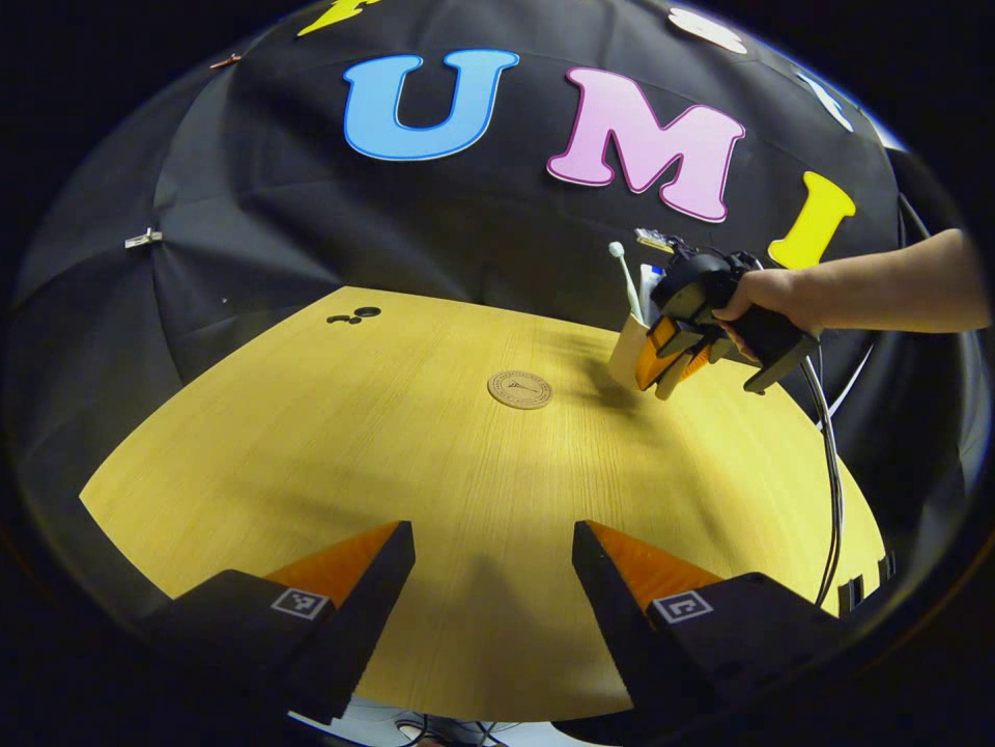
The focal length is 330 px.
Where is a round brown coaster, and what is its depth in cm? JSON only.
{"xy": [519, 391], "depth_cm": 44.7}
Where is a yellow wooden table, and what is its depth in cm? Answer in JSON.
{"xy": [417, 457], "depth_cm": 31.5}
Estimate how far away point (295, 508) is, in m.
0.229
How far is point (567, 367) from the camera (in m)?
0.529
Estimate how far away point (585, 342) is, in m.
0.630
